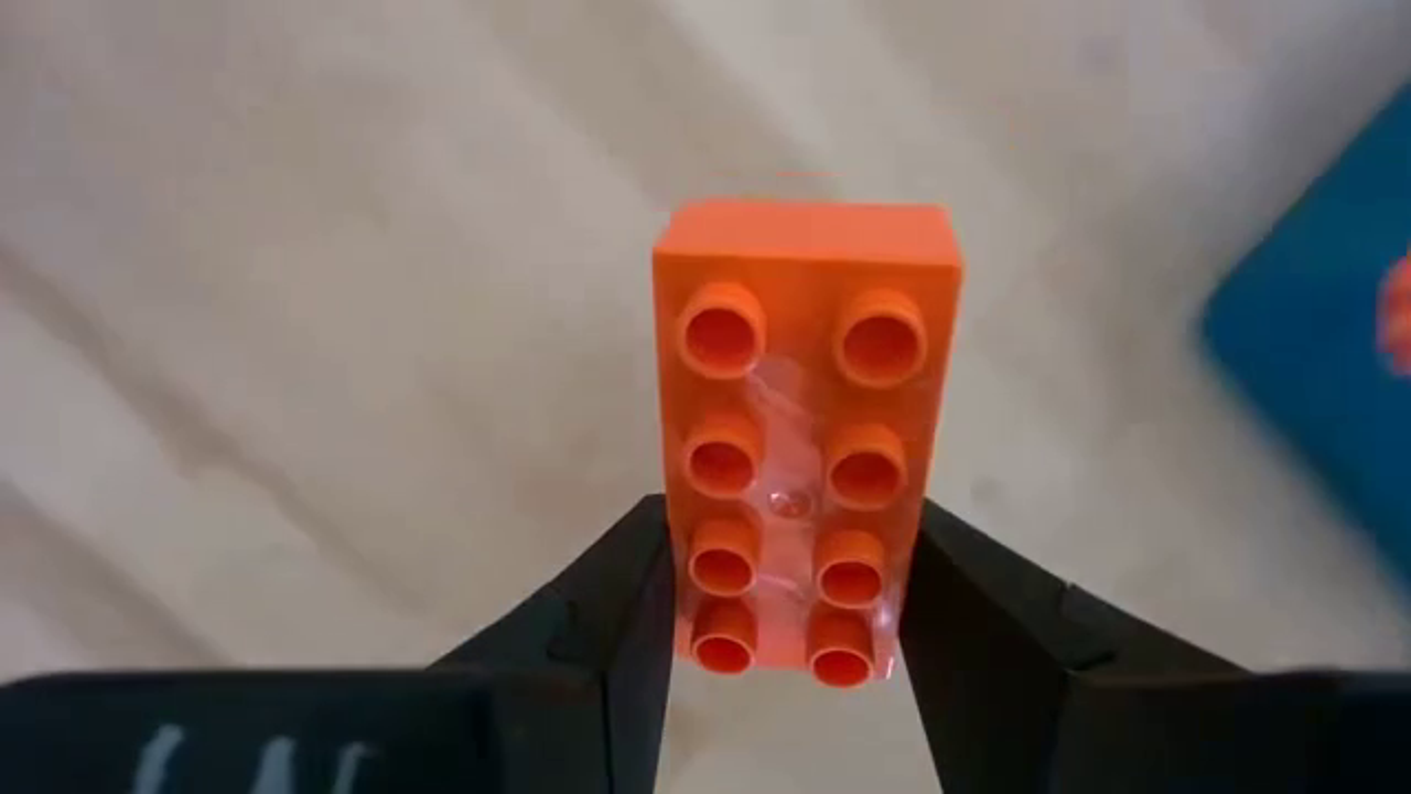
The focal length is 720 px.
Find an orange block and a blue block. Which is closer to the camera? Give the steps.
Orange block: at (805, 290), depth ~ 7.2 cm
Blue block: at (1290, 312), depth ~ 20.7 cm
Depths: 7.2 < 20.7
Closer: orange block
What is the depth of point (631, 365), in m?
0.223
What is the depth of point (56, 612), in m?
0.201
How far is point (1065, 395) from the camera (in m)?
0.243
